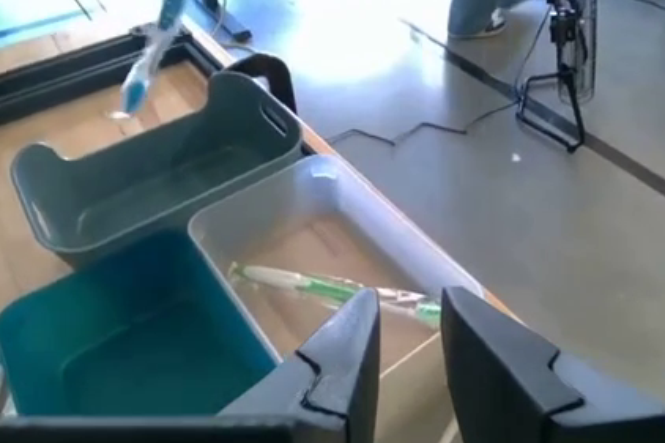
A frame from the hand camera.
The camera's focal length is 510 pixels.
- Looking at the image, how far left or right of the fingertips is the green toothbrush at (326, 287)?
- 42 millimetres to the left
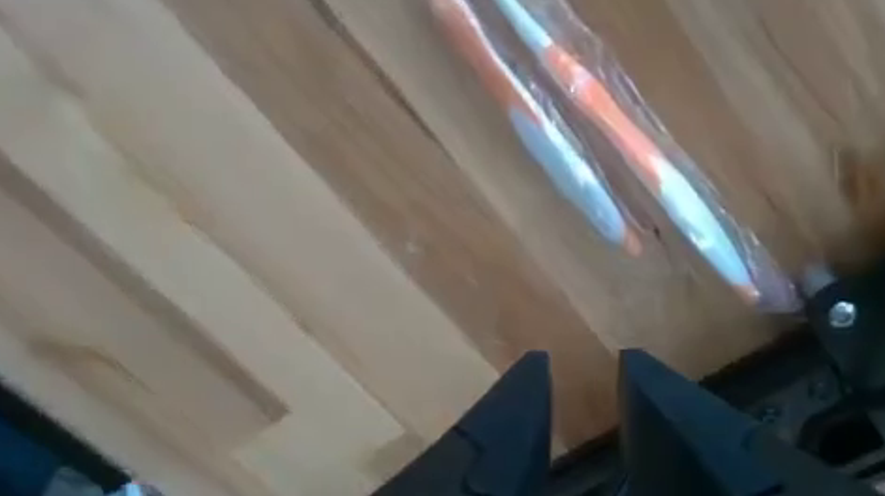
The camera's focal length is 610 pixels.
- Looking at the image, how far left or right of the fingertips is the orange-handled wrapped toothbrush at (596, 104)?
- 10 millimetres to the right
